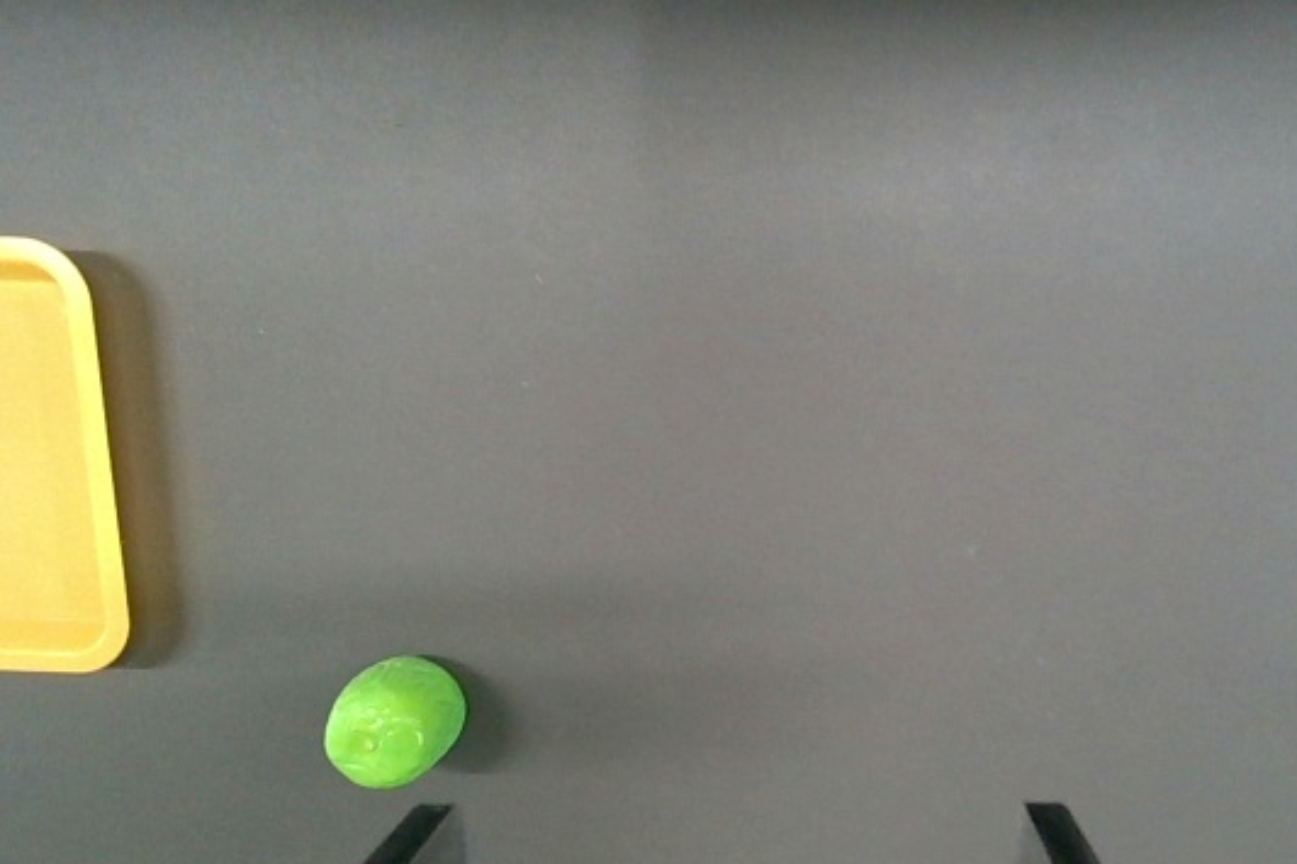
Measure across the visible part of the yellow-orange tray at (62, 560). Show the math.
True span ~ 25.7 cm
Edges: (64, 256), (64, 670)
Span in the image = 670 - 256 = 414 px
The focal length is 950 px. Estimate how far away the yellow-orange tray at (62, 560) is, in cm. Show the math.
Depth = focal length * true span / span in the image = 950 * 25.7 / 414 = 59.0 cm
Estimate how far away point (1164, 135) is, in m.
0.537
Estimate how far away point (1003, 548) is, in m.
0.586
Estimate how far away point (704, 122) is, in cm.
54.1
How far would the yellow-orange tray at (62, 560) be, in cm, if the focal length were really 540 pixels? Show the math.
Depth = focal length * true span / span in the image = 540 * 25.7 / 414 = 33.5 cm
